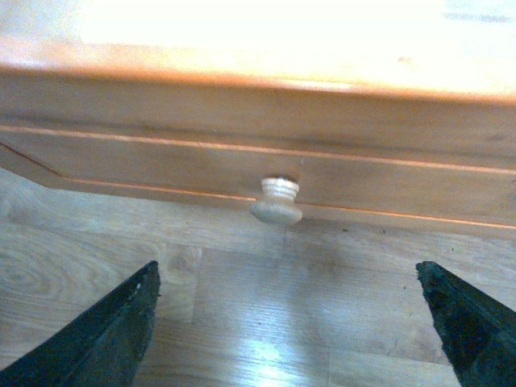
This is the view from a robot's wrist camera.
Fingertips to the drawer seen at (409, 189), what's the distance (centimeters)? It measures 7.4 cm.
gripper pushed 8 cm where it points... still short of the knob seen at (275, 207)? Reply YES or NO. NO
